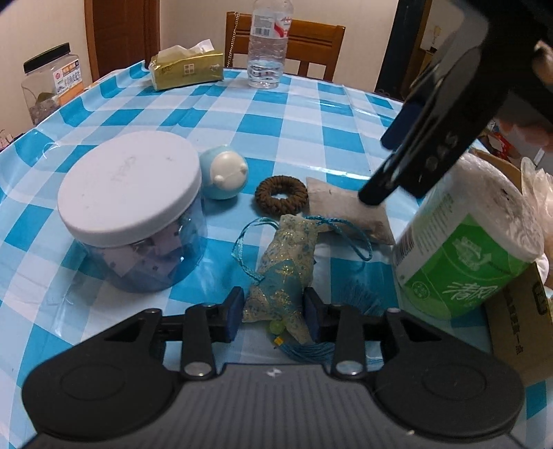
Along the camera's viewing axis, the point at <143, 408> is 1.6 in out.
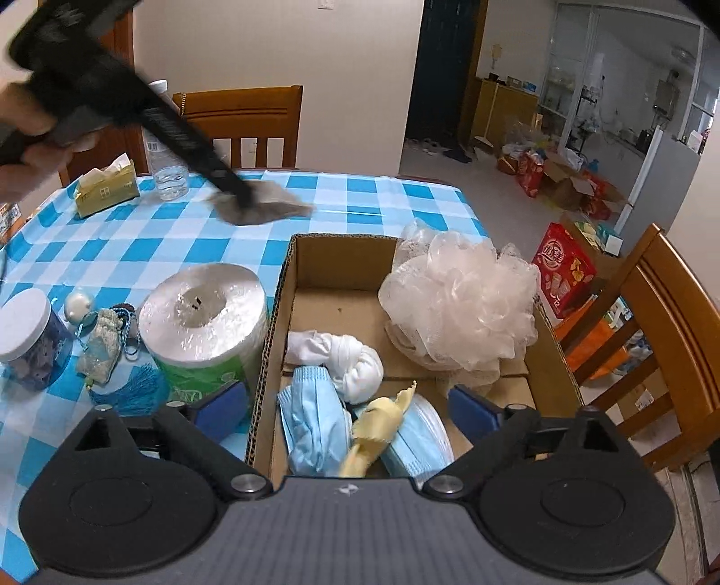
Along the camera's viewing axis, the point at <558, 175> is 91.0 in out.
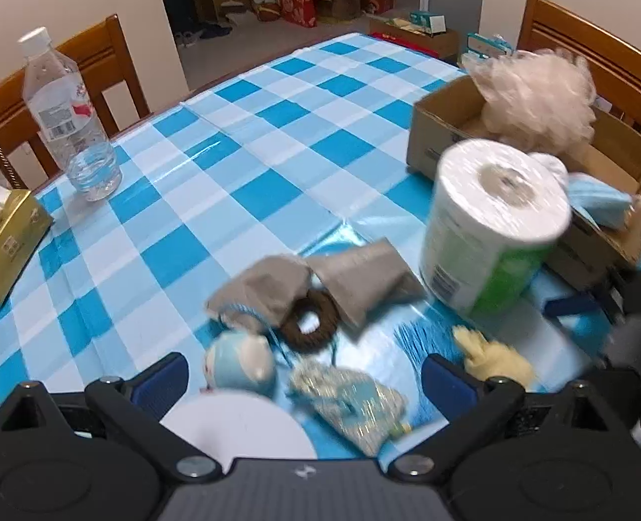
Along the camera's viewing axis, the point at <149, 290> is 12.1 in out.
